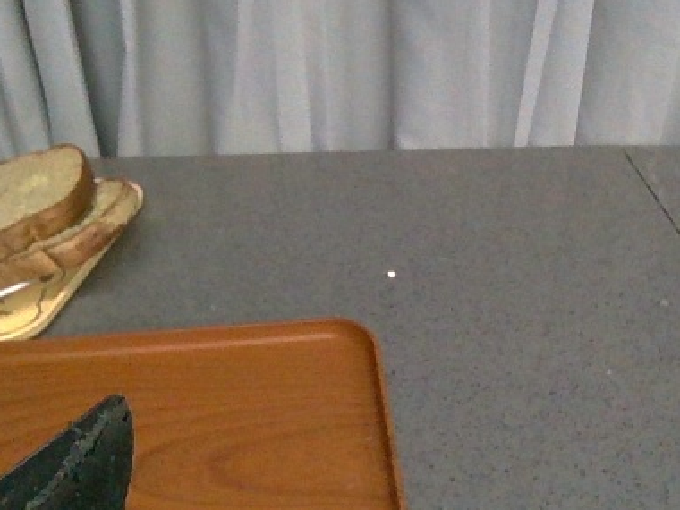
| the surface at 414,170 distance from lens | 69.0 cm |
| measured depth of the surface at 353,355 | 46.2 cm |
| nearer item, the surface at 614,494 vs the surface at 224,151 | the surface at 614,494 |
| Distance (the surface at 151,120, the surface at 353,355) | 37.5 cm |
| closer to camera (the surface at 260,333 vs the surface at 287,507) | the surface at 287,507 |
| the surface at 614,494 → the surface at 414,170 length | 39.1 cm |
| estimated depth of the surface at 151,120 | 71.4 cm |
